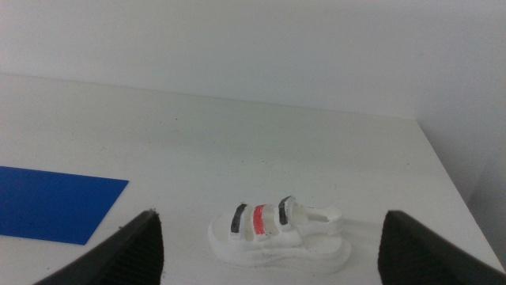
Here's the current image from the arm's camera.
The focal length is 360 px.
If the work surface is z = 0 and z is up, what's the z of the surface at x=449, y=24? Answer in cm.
It's 16.0 cm up.
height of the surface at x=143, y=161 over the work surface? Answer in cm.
It's 0.0 cm up.
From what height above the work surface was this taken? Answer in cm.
The camera is at 24.4 cm.
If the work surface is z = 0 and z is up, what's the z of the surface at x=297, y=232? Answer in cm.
Its height is 3.9 cm.
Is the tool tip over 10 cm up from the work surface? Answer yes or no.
Yes.
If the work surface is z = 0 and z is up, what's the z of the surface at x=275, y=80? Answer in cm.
It's 4.4 cm up.
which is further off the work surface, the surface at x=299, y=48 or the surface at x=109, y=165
The surface at x=299, y=48 is higher.
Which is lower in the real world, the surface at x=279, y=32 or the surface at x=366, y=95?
The surface at x=366, y=95 is lower.
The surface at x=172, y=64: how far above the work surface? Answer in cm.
Its height is 5.3 cm.
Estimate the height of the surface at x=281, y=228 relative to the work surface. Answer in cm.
Its height is 4.2 cm.
